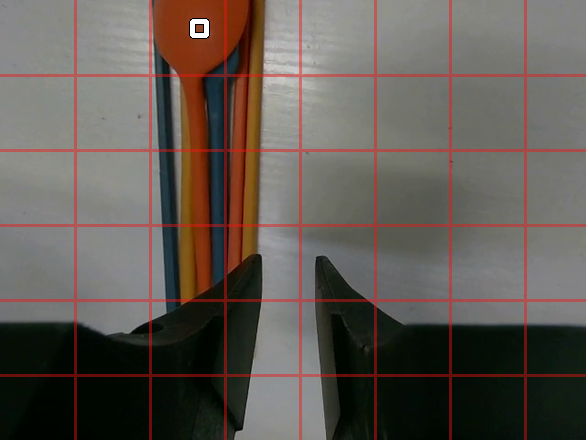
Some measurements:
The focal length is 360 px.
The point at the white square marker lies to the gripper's left.
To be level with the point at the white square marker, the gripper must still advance 5.8 cm.
